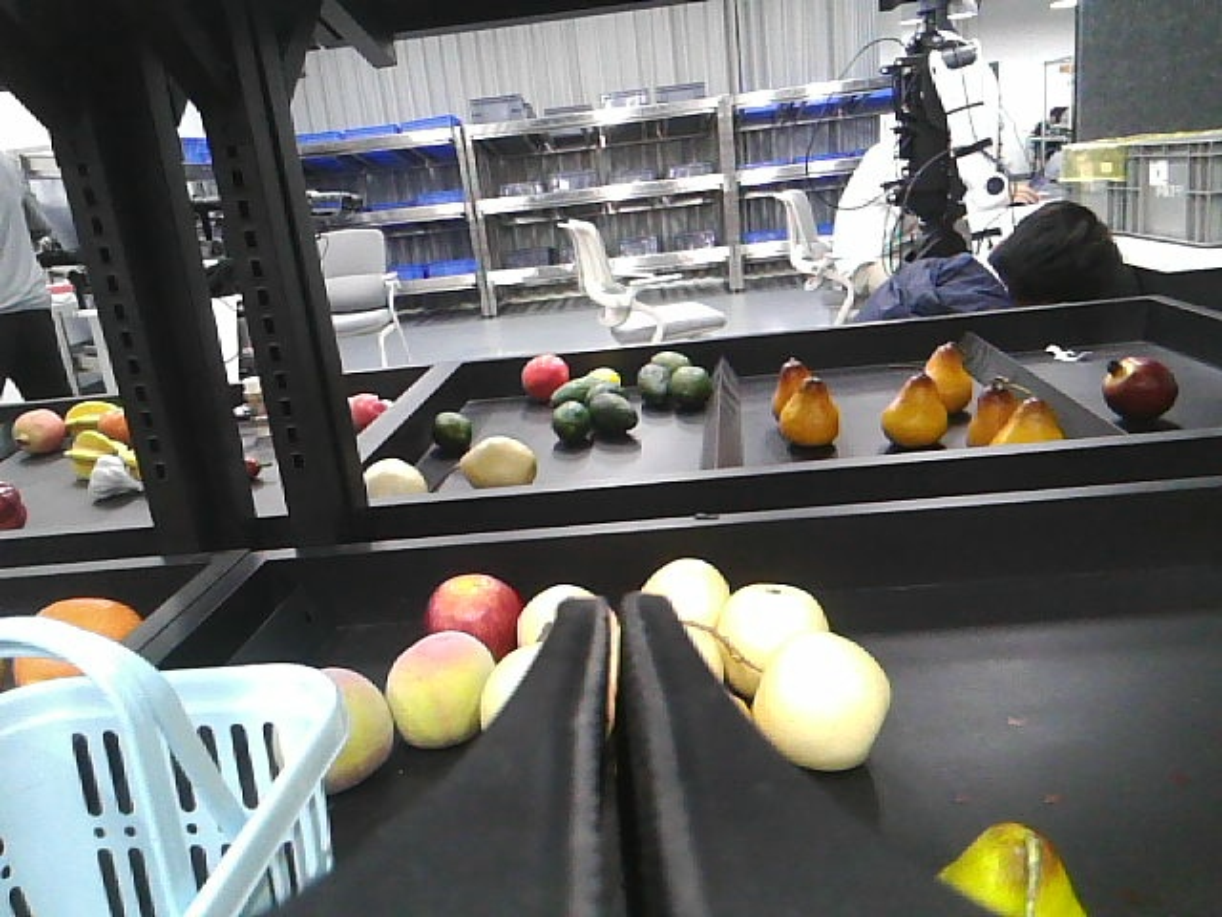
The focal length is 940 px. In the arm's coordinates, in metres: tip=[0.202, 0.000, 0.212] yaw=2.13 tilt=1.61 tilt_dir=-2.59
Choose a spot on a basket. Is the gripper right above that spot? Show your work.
Basket: at (163, 793)
Where the gripper would land: below the image
Offset right in the image: about -0.155 m
Offset up in the image: about 0.163 m
Image right, in the arm's axes = (cos(yaw), sin(yaw)) = (cos(2.13), sin(2.13)) = (-0.531, 0.848)
Image up, in the arm's axes = (-sin(yaw), cos(yaw)) = (-0.848, -0.531)
Move = offset right * image right + offset up * image up = -0.155 * (-0.531, 0.848) + 0.163 * (-0.848, -0.531) = (-0.056, -0.218) m
New position = tip + move = (0.202, 0.000) + (-0.056, -0.218) = (0.146, -0.218) m
Distance to move = sqrt((-0.056)^2 + (-0.218)^2) = 0.225 m
Lined up (within 0.02 m)? 0.225 >= 0.02, so no
